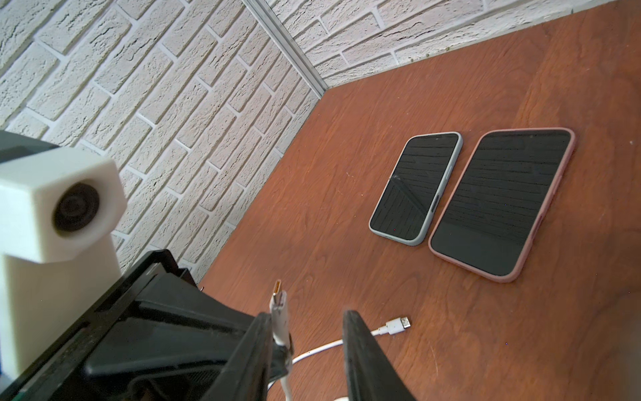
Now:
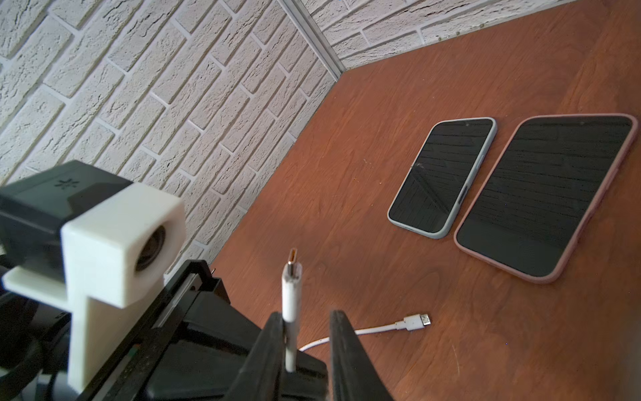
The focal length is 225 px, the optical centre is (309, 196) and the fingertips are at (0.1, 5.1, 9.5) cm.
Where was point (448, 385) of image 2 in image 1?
[428, 385]
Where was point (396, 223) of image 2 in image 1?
[377, 232]
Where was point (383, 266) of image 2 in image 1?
[367, 274]
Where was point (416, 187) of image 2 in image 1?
[394, 197]
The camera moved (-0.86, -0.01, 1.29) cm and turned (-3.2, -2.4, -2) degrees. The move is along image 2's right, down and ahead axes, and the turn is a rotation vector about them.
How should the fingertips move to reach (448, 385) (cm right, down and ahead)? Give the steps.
Match in image 1: (428, 385)
Lens distortion: small
With the camera's turn undone = (428, 385) rotated by (3.2, 2.4, 2) degrees = (428, 372)
Parallax in x = 428 - 448 = -20 px
Pixels from centre = 428 - 309 = 119 px
Depth = (focal length * move right - pixels from centre * move ahead) / parallax = (225 * (-0.86) - 119 * 1.29) / (-20) = (-193.5 - 153.51) / (-20) = -347.01 / (-20) = 17.4 cm
Right of the camera ≈ 10.8 cm
Down from the camera ≈ 13.6 cm
Offset = (right, down, depth) - fingertips = (10.8, 13.6, 17.4) - (0.1, 5.1, 9.5) = (10.7, 8.5, 7.9) cm
Between the fingers? no
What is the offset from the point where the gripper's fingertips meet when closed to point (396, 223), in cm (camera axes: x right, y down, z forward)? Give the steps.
Match in image 1: (377, 232)
Lens distortion: small
With the camera's turn undone = (377, 232) rotated by (3.2, 2.4, 2) degrees = (386, 222)
Parallax in x = 386 - 396 = -10 px
Pixels from centre = 386 - 309 = 77 px
Depth = (focal length * move right - pixels from centre * move ahead) / parallax = (225 * (-0.86) - 77 * 1.29) / (-10) = (-193.5 - 99.33) / (-10) = -292.83 / (-10) = 29.3 cm
Right of the camera ≈ 11.4 cm
Down from the camera ≈ 3.2 cm
Offset = (right, down, depth) - fingertips = (11.4, 3.2, 29.3) - (0.1, 5.1, 9.5) = (11.3, -1.9, 19.8) cm
Between the fingers? no
